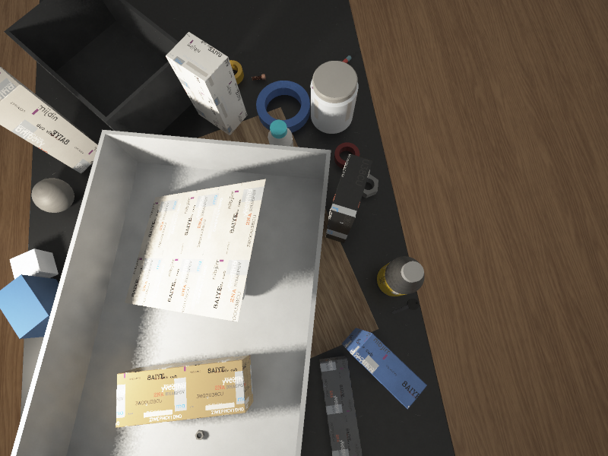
Check if point (102, 454) is closer to camera than point (511, 311).
Answer:
Yes
how far the box at (347, 197) from the ball at (52, 195)
Answer:
Measured in 3D, the distance from the box at (347, 197) to the ball at (52, 195) is 549 mm.
I'm trying to figure out if the box at (347, 197) or the ball at (52, 195) is closer to the camera. Which?
Answer:
The box at (347, 197) and the ball at (52, 195) differ in depth, and the closer of them is the box.
Looking at this photo, what's the depth of point (364, 54)?
Answer:
In this image, the depth of point (364, 54) is roughly 1843 mm.
